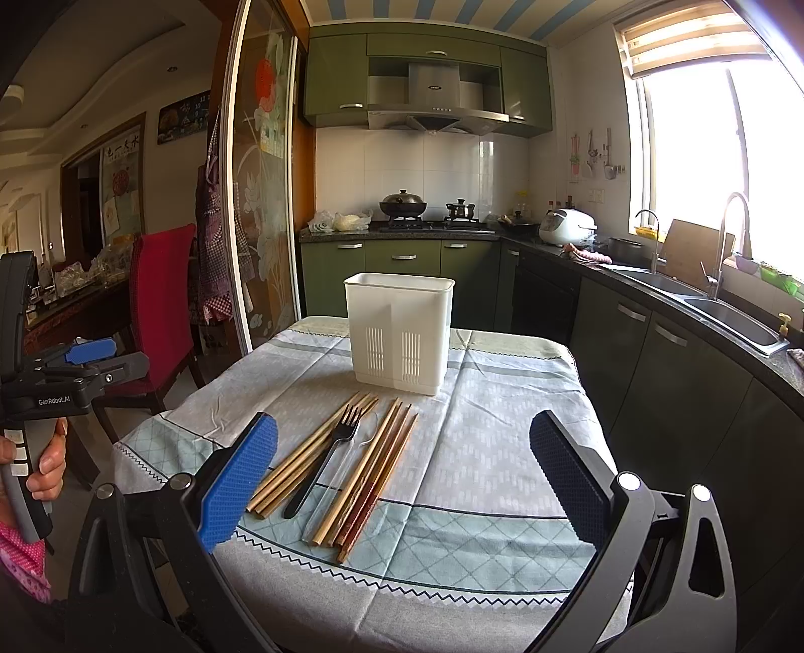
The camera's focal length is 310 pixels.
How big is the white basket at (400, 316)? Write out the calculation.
True span ≈ 16.1 cm
Edges: (389, 386), (400, 274)
Span in pixels = √((400 - 389)² + (386 - 274)²) = 113 px
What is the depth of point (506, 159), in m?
2.099
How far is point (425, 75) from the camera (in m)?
1.556
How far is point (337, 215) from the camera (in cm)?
187.1
